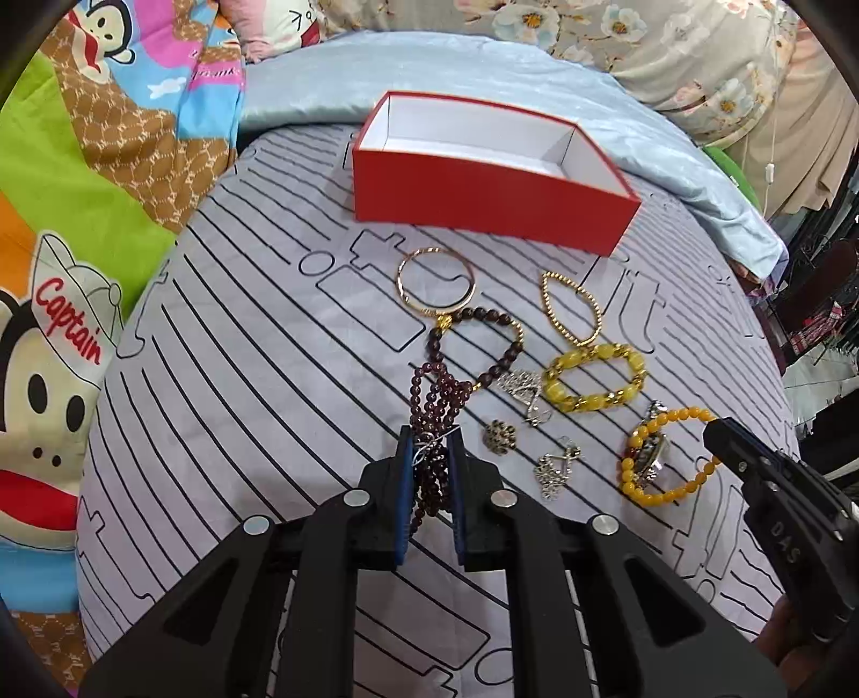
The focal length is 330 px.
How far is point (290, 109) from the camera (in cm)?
31.4
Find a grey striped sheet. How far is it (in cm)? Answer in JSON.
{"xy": [242, 375], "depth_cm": 17.2}
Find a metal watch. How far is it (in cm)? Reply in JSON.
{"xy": [647, 451], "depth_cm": 16.4}
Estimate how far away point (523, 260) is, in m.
0.244
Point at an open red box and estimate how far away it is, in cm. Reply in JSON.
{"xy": [493, 185], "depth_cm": 21.5}
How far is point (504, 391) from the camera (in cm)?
18.8
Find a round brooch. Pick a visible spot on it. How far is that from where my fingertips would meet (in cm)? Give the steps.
Where the fingertips would meet: at (429, 434), depth ≈ 13.1 cm
Round brooch: at (500, 435), depth ≈ 16.5 cm
Forward = object depth − fingertip depth = 16.5 − 13.1 = 3.4 cm
Right of the fingertips ≈ 3.7 cm
Down from the fingertips ≈ 1.0 cm
Straight-line distance = √(forward² + right² + down²) = √(3.4² + 3.7² + 1.0²) = 5.1 cm
